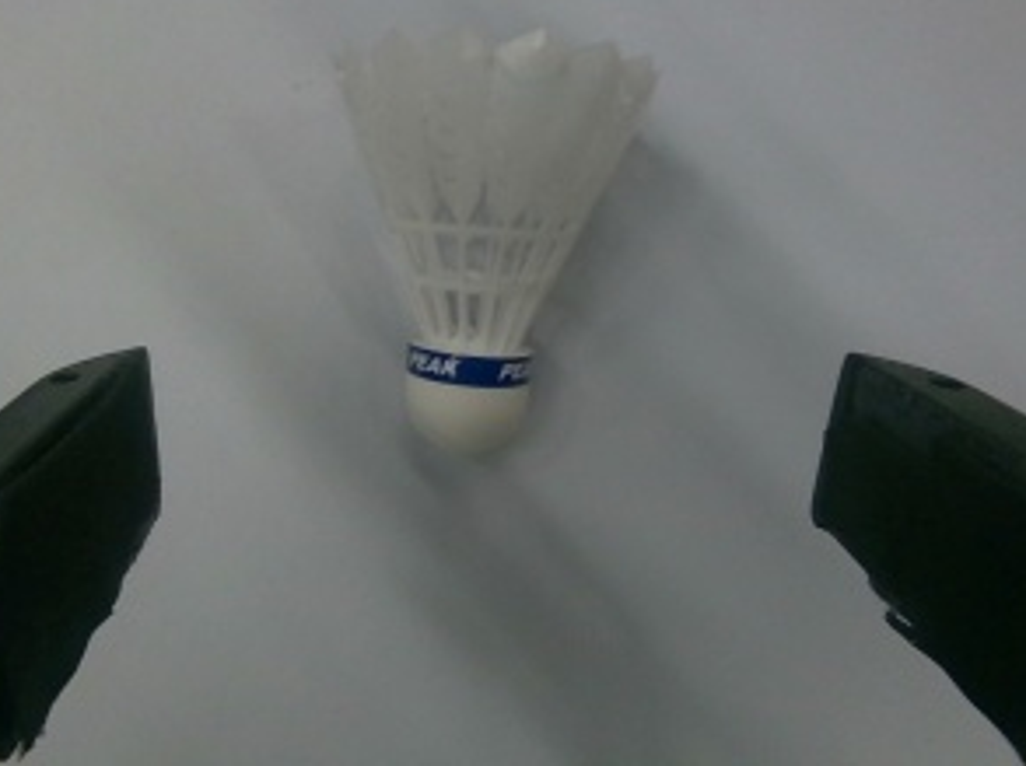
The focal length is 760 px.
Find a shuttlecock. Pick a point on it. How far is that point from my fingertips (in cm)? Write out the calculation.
Where the fingertips would meet: at (468, 390), depth ≈ 11.2 cm
Shuttlecock: at (481, 302), depth ≈ 14.4 cm
Forward = object depth − fingertip depth = 14.4 − 11.2 = 3.2 cm
Right of the fingertips ≈ 0.5 cm
Down from the fingertips ≈ -1.5 cm
Straight-line distance = √(forward² + right² + down²) = √(3.2² + 0.5² + (-1.5)²) = 3.6 cm
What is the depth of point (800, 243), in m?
0.179
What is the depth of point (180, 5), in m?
0.184
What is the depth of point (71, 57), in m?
0.182
